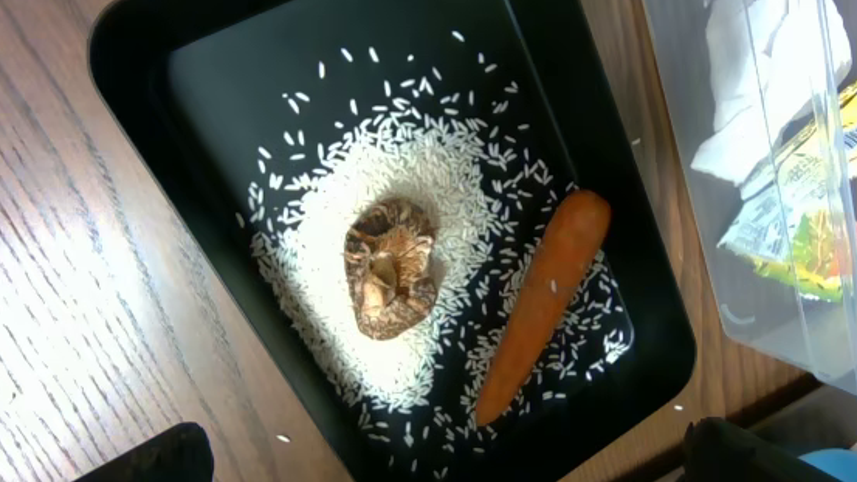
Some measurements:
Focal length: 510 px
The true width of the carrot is 2.3 cm.
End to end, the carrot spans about 13.6 cm.
